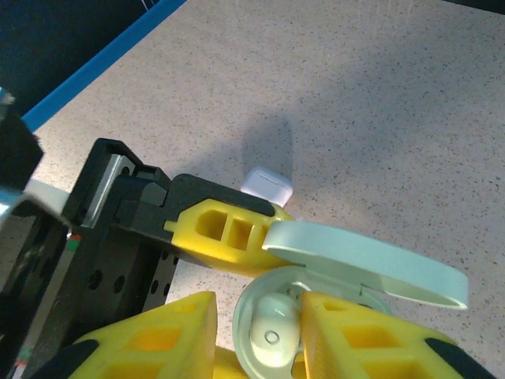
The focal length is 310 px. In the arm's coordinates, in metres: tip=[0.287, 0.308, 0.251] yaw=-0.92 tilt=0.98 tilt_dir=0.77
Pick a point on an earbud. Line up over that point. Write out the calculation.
Earbud: at (272, 331)
Going straight down, the gripper lands at: (258, 308)
Gap right in the image ~ 0.004 m
Gap up in the image ~ -0.007 m
Image right, in the arm's axes = (cos(yaw), sin(yaw)) = (cos(-0.92), sin(-0.92)) = (0.606, -0.796)
Image up, in the arm's axes = (-sin(yaw), cos(yaw)) = (0.796, 0.606)
Move = gap right * image right + gap up * image up = 0.004 * (0.606, -0.796) + (-0.007) * (0.796, 0.606) = (-0.003, -0.007) m
Goal = tip + move = (0.287, 0.308) + (-0.003, -0.007) = (0.284, 0.301) m
Distance to move = sqrt((-0.003)**2 + (-0.007)**2) = 0.008 m
Lined up already (within 0.02 m)? 0.008 < 0.02, so yes
